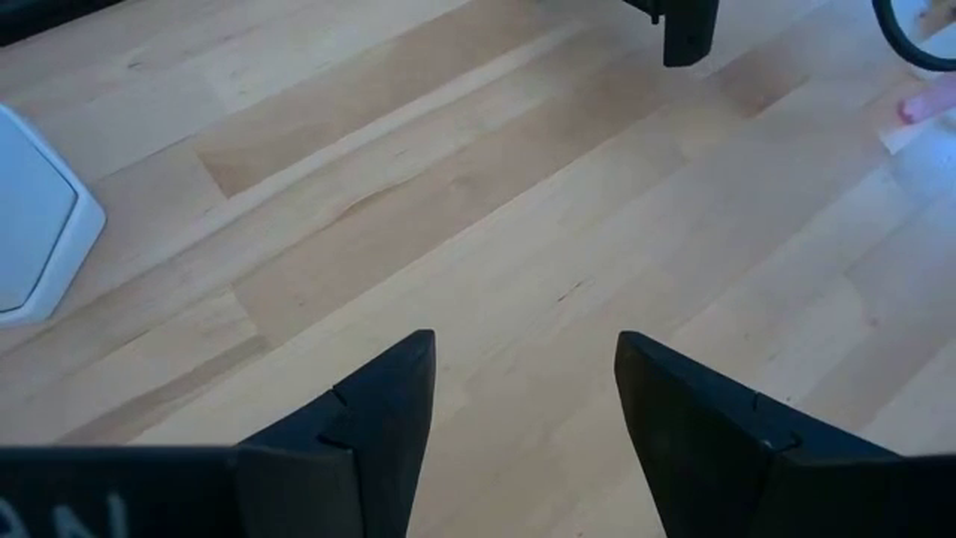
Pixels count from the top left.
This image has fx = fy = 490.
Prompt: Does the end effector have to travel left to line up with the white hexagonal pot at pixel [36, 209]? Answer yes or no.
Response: yes

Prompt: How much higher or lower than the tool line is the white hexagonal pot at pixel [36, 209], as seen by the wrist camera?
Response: 0.3 centimetres up

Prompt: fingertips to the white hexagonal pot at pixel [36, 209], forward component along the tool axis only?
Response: 14.0 centimetres

